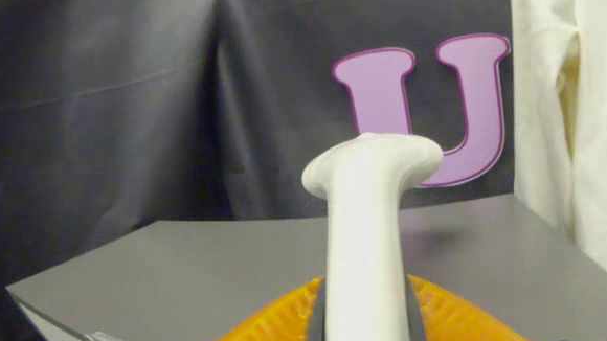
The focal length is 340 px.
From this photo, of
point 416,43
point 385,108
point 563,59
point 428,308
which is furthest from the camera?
point 385,108

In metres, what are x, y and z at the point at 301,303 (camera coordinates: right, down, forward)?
(-0.003, 0.060, 0.127)

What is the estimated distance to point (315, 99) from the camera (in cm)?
62.9

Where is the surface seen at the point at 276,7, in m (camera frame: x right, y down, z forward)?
(-0.066, -0.359, 0.601)

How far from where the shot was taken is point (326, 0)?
0.565 meters

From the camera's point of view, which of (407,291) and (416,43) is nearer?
(407,291)

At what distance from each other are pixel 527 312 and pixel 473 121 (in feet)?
1.462

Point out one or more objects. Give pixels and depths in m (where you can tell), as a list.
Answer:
- grey table (196, 280)
- steamer (368, 270): 0.125 m
- black cloth wall (60, 61)

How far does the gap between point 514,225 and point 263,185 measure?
449mm

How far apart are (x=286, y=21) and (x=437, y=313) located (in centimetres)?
63.3

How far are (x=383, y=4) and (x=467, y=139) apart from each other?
315 millimetres

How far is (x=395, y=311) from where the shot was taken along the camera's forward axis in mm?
110

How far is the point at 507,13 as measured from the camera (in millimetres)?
446

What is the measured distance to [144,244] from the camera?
395mm

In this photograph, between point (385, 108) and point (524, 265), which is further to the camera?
point (385, 108)

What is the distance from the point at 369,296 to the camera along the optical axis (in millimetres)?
115

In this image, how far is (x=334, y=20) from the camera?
570 millimetres

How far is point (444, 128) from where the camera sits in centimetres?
55.3
